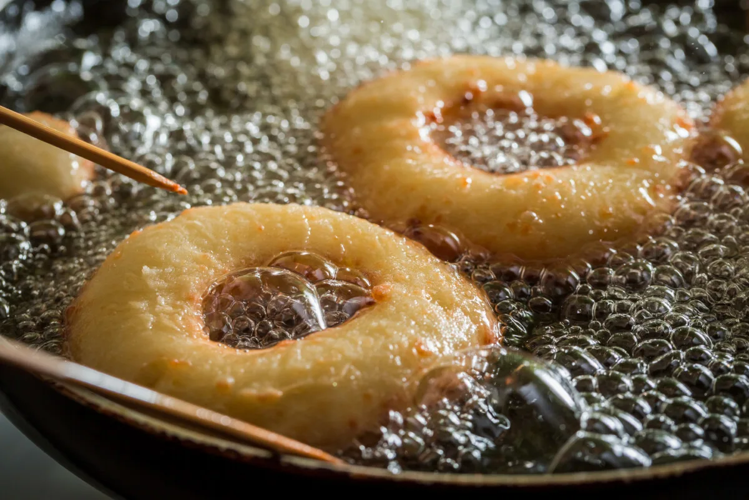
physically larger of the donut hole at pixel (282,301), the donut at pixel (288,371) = donut
